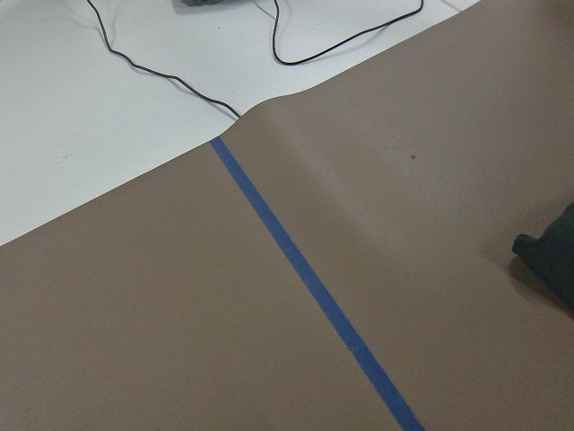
the point at (104, 382) distance to camera: 26.2 centimetres
the point at (305, 190) camera distance: 31.9 centimetres
nearer to lens (the point at (231, 224) / the point at (522, 278)): the point at (522, 278)
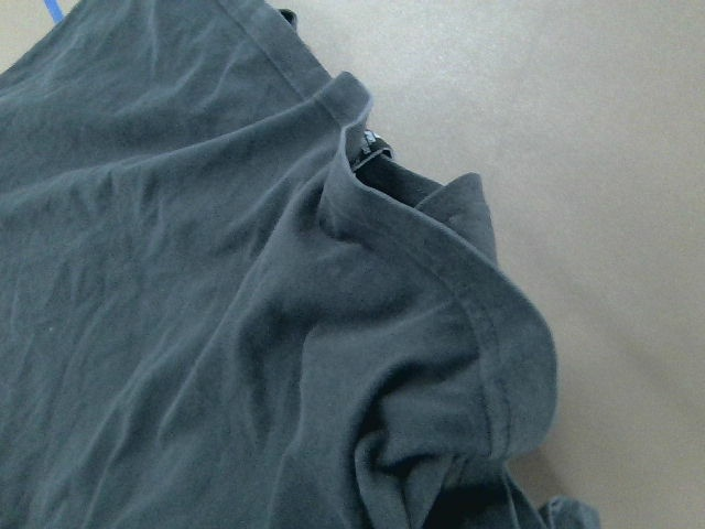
the point at (663, 162) distance to camera: 23.0 centimetres
the point at (512, 291) camera distance: 18.1 centimetres
nearer to lens (the point at (290, 339) / the point at (465, 472)): the point at (465, 472)
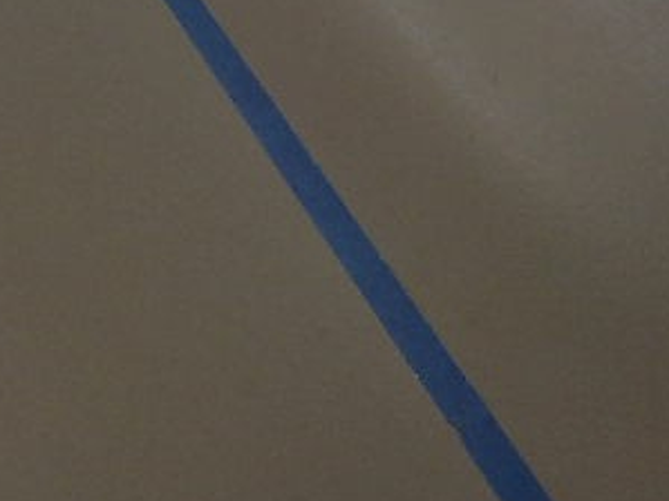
the point at (421, 365) distance to camera: 26.8 centimetres
the point at (298, 119) camera distance: 30.5 centimetres
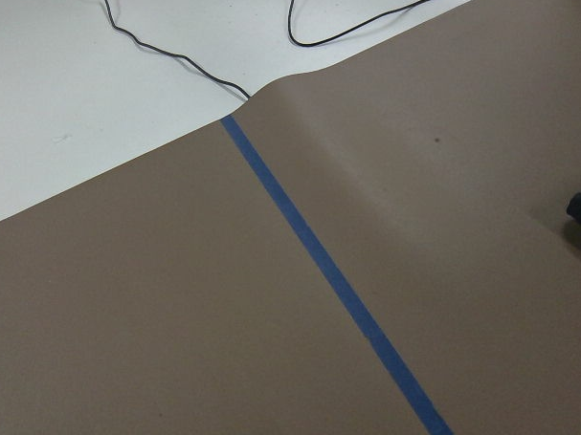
the point at (397, 66) distance to camera: 37.3 centimetres
the point at (553, 159) camera distance: 30.1 centimetres
